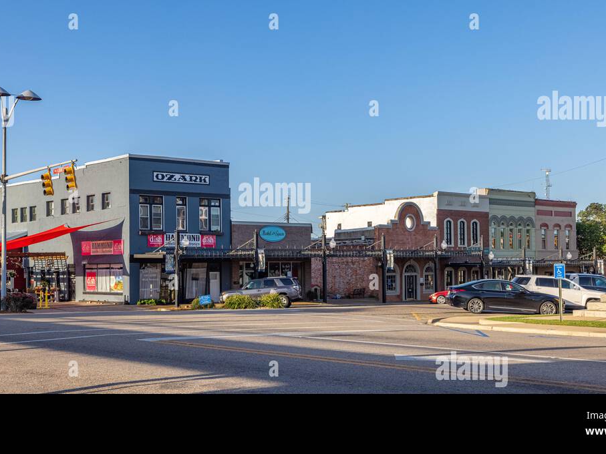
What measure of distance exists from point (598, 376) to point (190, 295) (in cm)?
3328

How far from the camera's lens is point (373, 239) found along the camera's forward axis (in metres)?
50.9

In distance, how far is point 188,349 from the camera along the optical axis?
1494cm

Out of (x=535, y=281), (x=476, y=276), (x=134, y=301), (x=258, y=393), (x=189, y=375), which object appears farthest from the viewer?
(x=476, y=276)

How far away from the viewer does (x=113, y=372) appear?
11.5 metres

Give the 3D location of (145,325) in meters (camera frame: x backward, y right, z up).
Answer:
(-22.72, -5.16, -3.22)

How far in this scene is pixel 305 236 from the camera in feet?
155

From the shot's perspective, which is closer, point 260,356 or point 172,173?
point 260,356

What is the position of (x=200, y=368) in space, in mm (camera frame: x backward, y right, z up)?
(-11946, -1754, -2435)

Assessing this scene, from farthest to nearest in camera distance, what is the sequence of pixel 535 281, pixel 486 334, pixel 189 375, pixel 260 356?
pixel 535 281 > pixel 486 334 > pixel 260 356 > pixel 189 375

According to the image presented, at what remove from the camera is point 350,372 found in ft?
37.9

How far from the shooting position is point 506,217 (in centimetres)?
5994

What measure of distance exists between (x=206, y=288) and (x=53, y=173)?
12033mm

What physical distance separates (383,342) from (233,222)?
2873 cm

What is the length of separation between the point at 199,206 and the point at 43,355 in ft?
98.3

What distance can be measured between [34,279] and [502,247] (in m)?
37.2

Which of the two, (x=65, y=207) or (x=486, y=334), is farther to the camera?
(x=65, y=207)

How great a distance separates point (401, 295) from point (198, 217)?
16.6m

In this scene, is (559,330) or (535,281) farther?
(535,281)

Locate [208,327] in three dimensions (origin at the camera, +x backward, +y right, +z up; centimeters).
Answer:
(-2163, -295, -312)

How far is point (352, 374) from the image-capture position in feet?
37.2

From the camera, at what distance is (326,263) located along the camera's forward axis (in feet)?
148

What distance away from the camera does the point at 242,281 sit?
4416 centimetres
